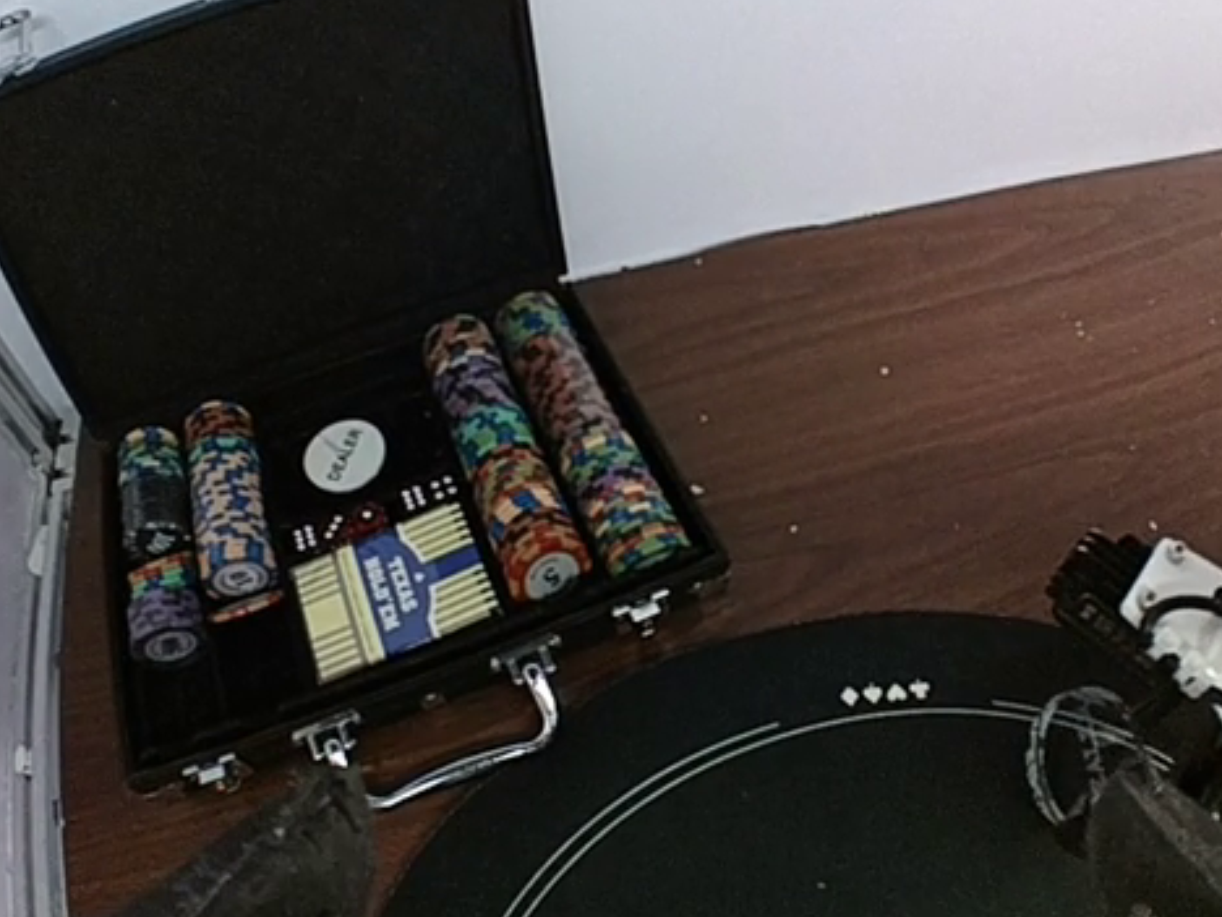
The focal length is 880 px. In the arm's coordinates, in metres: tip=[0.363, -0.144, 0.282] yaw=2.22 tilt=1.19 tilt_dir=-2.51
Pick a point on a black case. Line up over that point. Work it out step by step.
Black case: at (236, 197)
Going straight down, the gripper lands: below the picture
Gap right in the picture ≈ -0.242 m
Gap up in the picture ≈ 0.304 m
Picture right, in the arm's axes = (cos(yaw), sin(yaw)) = (cos(2.22), sin(2.22)) = (-0.605, 0.797)
Picture up, in the arm's axes = (-sin(yaw), cos(yaw)) = (-0.797, -0.605)
Move = gap right × picture right + gap up × picture up = -0.242 × (-0.605, 0.797) + 0.304 × (-0.797, -0.605) = (-0.096, -0.377) m
Target = tip + move = (0.363, -0.144) + (-0.096, -0.377) = (0.267, -0.521) m
Distance to move = √((-0.096)² + (-0.377)²) = 0.389 m
Lined up already (within 0.02 m)? 0.389 ≥ 0.02, so no
